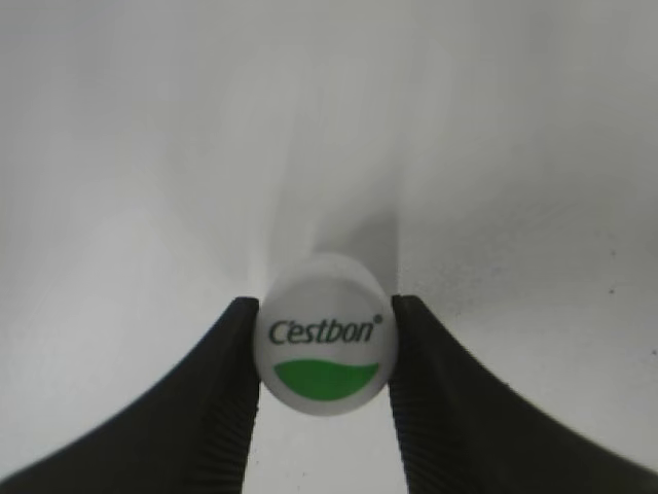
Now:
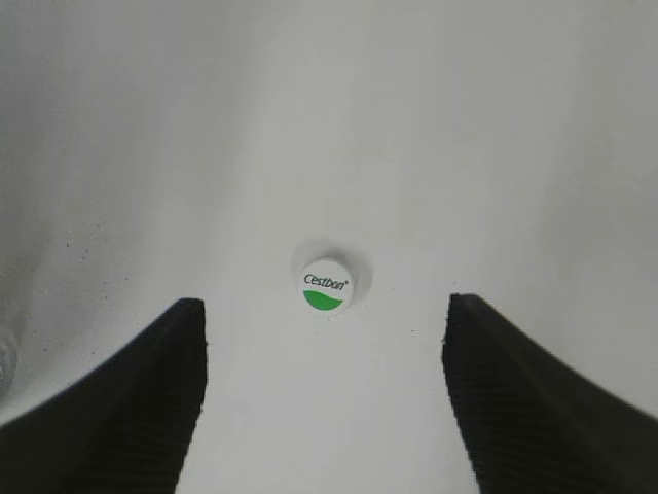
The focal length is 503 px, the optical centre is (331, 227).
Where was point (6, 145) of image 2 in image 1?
out of view
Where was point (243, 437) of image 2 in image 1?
out of view
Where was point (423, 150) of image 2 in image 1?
out of view
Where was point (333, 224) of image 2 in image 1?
[326, 157]
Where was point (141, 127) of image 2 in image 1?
out of view
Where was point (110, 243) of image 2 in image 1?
out of view
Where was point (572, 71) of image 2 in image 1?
out of view
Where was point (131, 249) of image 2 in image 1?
out of view
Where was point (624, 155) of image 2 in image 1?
out of view
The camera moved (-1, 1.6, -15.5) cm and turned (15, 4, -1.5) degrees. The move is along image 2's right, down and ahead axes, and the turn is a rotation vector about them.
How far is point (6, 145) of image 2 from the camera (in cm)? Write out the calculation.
Match in image 1: out of view, so can't triangulate
Estimated depth ≈ 29.3 cm
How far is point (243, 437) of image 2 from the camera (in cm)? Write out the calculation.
Match in image 1: out of view, so can't triangulate
Estimated depth ≈ 27.7 cm
